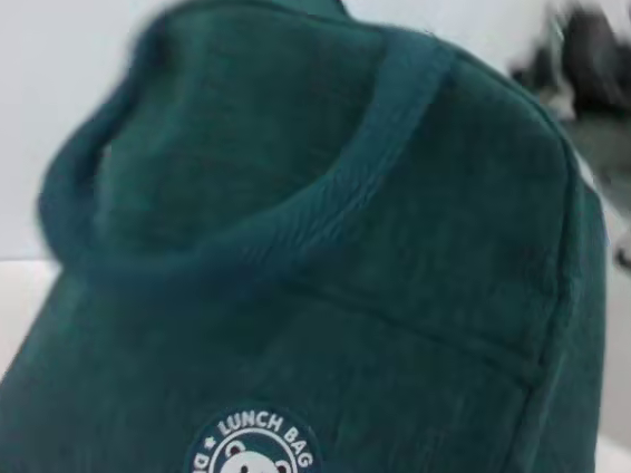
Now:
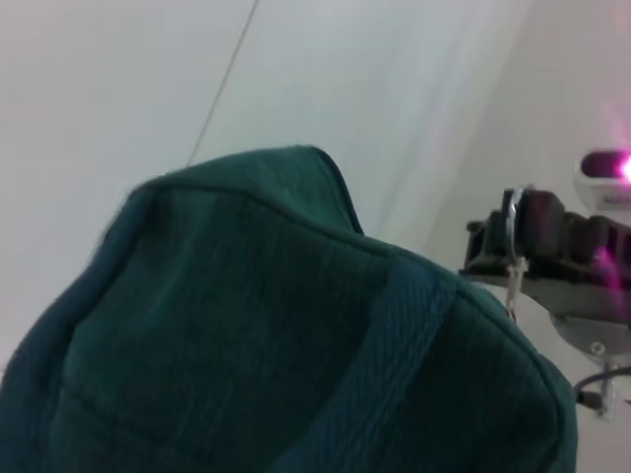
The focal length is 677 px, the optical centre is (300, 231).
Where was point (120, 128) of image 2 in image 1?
[156, 5]
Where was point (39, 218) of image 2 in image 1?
[79, 97]
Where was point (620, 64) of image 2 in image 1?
out of view
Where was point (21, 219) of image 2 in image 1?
[62, 97]
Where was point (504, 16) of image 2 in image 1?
out of view
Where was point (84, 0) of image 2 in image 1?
out of view
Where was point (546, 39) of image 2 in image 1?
out of view
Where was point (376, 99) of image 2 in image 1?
out of view
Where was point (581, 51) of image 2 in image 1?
out of view
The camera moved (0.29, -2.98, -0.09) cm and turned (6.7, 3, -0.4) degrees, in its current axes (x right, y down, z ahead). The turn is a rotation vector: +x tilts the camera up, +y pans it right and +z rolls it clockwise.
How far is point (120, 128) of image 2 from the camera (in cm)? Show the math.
Match in image 1: (156, 5)
Lens distortion: small
Without the rotation = (156, 5) rotated by (-6.7, -3, 0.4) degrees = (125, 87)
Shift in y = 87 − 128 = -41 px
Pixels from centre = 87 − 231 = -144 px
Depth = (focal length × move down − pixels from centre × move ahead) / shift = (677 × (-2.98) − (-144) × (-0.09)) / (-41) = (-2017.46 − 12.96) / (-41) = -2030.42 / (-41) = 49.5 cm
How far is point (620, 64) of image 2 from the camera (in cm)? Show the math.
Match in image 1: out of view, so can't triangulate
Depth by eye ≈ 144.7 cm
